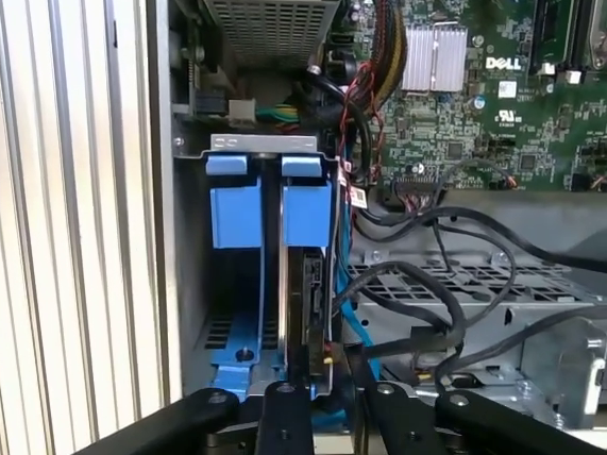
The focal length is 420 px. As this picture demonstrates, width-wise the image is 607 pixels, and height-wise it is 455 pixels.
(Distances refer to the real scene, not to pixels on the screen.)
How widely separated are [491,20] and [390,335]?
232 mm

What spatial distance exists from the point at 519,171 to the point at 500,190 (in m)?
0.02

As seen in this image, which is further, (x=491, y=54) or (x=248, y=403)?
(x=491, y=54)

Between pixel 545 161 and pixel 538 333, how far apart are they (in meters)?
0.14

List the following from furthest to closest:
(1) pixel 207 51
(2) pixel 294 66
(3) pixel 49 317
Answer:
(3) pixel 49 317 > (2) pixel 294 66 > (1) pixel 207 51

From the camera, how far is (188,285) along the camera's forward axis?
0.703 ft

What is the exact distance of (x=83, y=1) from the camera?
0.29 m

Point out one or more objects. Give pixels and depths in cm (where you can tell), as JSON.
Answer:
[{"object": "blue wire", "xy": [352, 320]}, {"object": "loose black cables", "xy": [449, 301]}, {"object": "disk", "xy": [306, 290], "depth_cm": 19.4}, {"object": "blue carrier", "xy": [234, 212], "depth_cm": 17.9}, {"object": "small dark plug", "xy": [327, 357], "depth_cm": 19.0}]

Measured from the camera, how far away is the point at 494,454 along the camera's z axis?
8.6cm

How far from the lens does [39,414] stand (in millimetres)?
339

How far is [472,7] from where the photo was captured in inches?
11.78

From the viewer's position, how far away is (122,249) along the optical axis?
12.75 inches

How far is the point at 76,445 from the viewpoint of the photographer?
0.35 m

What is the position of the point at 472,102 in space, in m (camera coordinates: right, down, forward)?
(0.123, -0.091, 0.309)

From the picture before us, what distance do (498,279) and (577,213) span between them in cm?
10.5

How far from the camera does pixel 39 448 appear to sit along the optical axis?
1.126ft

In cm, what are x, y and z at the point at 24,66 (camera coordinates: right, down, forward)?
(-20.1, -11.6, 29.6)

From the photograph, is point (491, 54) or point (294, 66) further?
point (491, 54)
